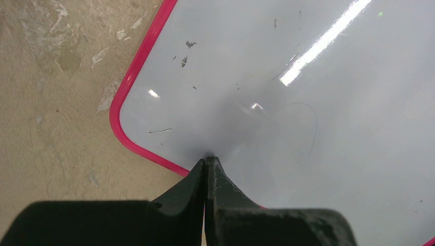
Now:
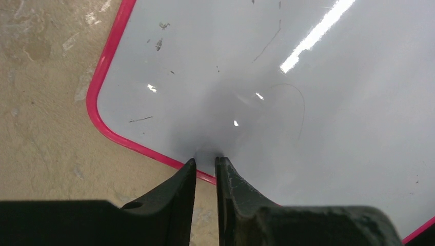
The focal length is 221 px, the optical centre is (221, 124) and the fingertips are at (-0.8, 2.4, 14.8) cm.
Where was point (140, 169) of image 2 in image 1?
[154, 178]
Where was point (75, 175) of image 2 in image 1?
[90, 181]
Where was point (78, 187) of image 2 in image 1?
[91, 193]
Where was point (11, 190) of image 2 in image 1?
[25, 194]
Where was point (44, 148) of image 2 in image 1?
[63, 155]
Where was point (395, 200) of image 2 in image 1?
[399, 217]
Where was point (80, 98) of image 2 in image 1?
[103, 108]
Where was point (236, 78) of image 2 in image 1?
[253, 95]
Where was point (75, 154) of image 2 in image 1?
[92, 161]
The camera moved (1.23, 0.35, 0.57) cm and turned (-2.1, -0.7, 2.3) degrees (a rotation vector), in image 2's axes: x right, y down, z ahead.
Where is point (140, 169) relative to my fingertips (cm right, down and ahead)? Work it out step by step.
Match in image 1: (154, 178)
Lens distortion: small
Without the rotation = (154, 178) rotated by (2.1, 0.7, -2.3) degrees = (160, 172)
Parallax in x = 160 - 140 = 20 px
Pixels from centre = 160 - 221 = -61 px
Depth = (focal length * move right - pixels from centre * move ahead) / parallax = (221 * 1.23 - (-61) * 0.57) / 20 = (271.83 - (-34.77)) / 20 = 306.6 / 20 = 15.3 cm
Right of the camera = (x - centre x) * depth / focal length = (140 - 221) * 15.3 / 221 = -5.6 cm
Down from the camera = (y - centre y) * depth / focal length = (169 - 124) * 15.3 / 221 = 3.1 cm
Offset = (right, down, depth) - fingertips = (-5.6, 3.1, 15.3) - (-0.8, 2.4, 14.8) = (-4.8, 0.7, 0.5) cm
Would closing now pinch that exact spot? maybe
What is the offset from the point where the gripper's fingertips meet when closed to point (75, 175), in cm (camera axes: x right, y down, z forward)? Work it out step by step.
Match in image 1: (90, 181)
Lens distortion: small
Without the rotation = (90, 181) rotated by (2.1, 0.7, -2.3) degrees = (97, 177)
Parallax in x = 97 - 75 = 22 px
Pixels from centre = 97 - 221 = -124 px
Depth = (focal length * move right - pixels from centre * move ahead) / parallax = (221 * 1.23 - (-124) * 0.57) / 22 = (271.83 - (-70.68)) / 22 = 342.51 / 22 = 15.6 cm
Right of the camera = (x - centre x) * depth / focal length = (75 - 221) * 15.6 / 221 = -10.3 cm
Down from the camera = (y - centre y) * depth / focal length = (175 - 124) * 15.6 / 221 = 3.6 cm
Offset = (right, down, depth) - fingertips = (-10.3, 3.6, 15.6) - (-0.8, 2.4, 14.8) = (-9.5, 1.2, 0.8) cm
Would closing now pinch that exact spot? no
